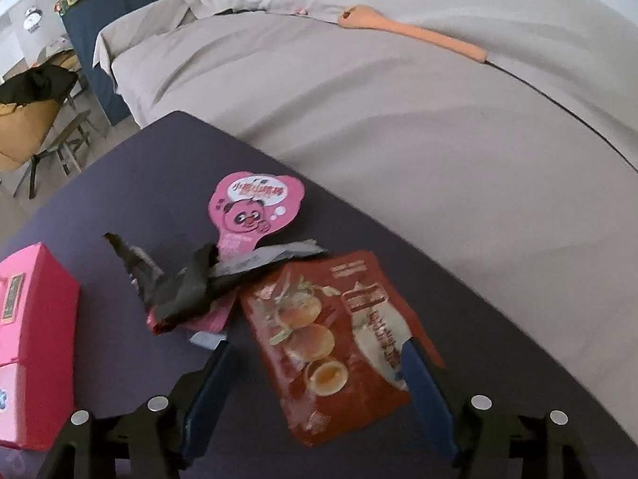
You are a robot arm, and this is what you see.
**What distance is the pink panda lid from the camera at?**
Looks like 15.0 centimeters.

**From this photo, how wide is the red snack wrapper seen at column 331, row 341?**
It measures about 6.4 centimeters.

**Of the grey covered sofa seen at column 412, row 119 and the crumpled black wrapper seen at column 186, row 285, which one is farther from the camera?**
I think the grey covered sofa.

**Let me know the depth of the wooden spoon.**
45.8 centimeters, roughly.

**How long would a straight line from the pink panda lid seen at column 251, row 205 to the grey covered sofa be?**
They're about 21.5 centimeters apart.

